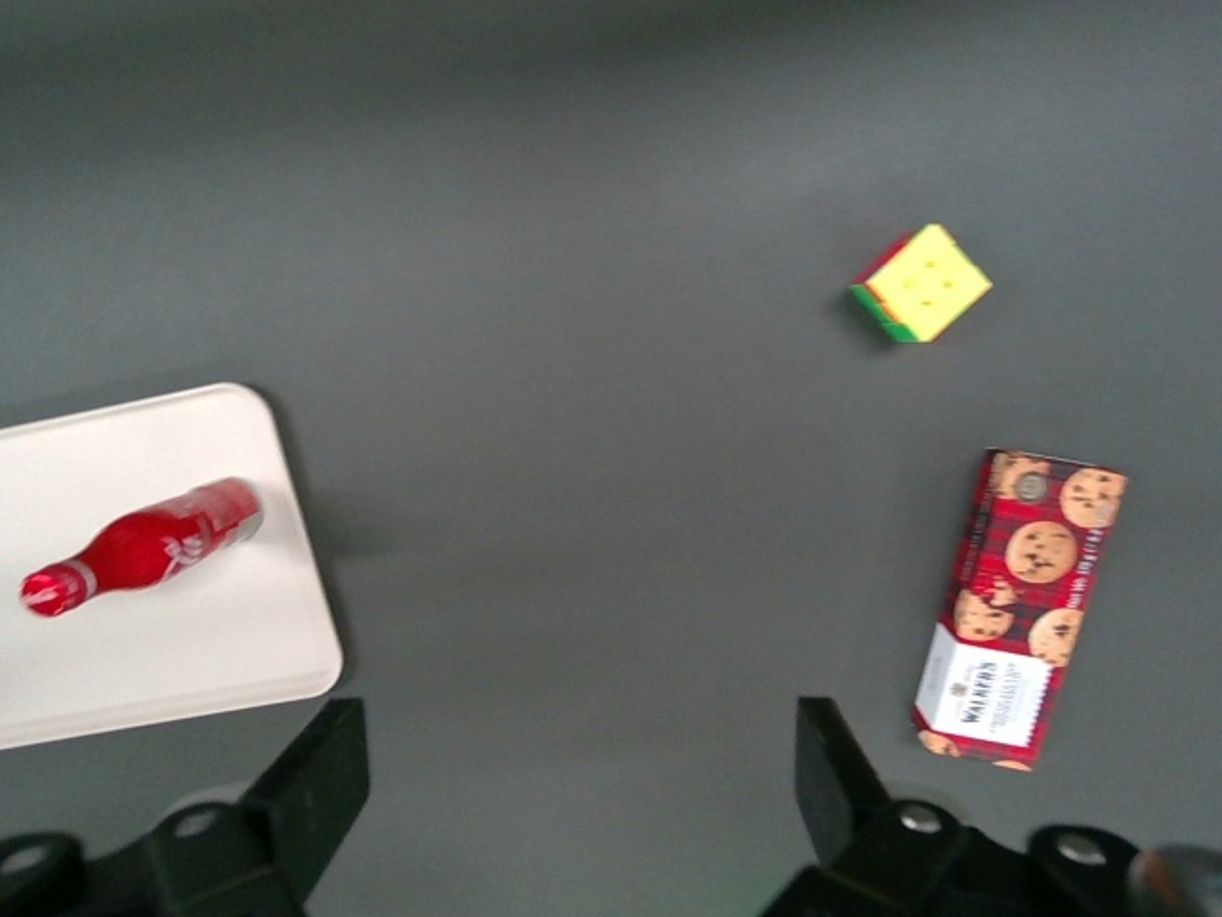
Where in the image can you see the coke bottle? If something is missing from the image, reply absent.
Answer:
(136, 549)
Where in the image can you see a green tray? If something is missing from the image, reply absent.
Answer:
absent
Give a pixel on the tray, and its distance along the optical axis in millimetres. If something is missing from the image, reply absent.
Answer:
(189, 648), 619 mm
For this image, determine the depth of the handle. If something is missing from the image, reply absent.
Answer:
absent
